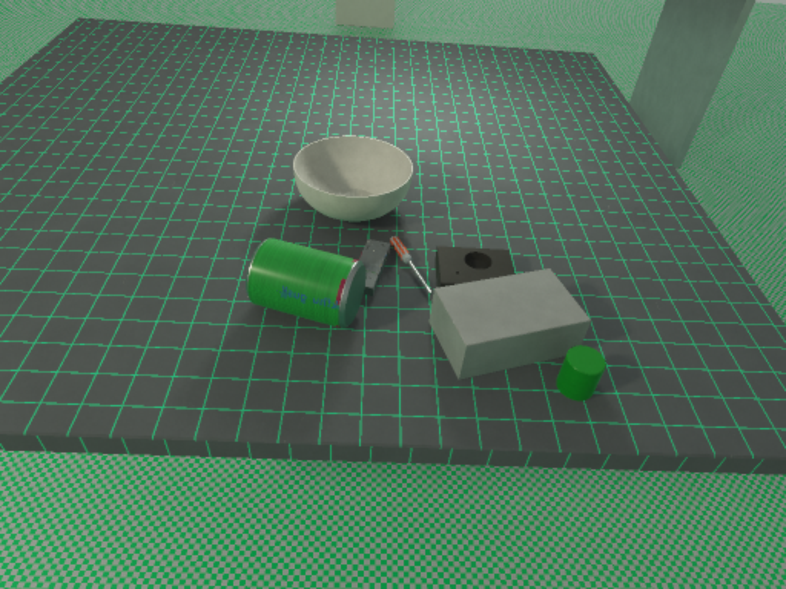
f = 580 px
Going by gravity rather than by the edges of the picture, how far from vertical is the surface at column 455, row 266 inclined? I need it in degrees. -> 90
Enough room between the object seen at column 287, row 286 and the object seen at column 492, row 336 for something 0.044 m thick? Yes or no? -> yes
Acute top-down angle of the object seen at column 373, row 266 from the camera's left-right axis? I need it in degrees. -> 77
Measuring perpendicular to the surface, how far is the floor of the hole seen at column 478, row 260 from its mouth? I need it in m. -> 0.012
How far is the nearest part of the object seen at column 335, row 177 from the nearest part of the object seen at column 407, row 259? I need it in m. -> 0.031
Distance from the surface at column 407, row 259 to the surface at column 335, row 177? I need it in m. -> 0.195
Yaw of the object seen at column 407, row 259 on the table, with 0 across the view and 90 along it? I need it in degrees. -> 67
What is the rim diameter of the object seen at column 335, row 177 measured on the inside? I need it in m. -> 0.151
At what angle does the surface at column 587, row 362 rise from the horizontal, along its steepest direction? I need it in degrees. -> 0
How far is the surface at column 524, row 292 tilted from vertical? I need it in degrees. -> 90
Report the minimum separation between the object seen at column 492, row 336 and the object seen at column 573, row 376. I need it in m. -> 0.020
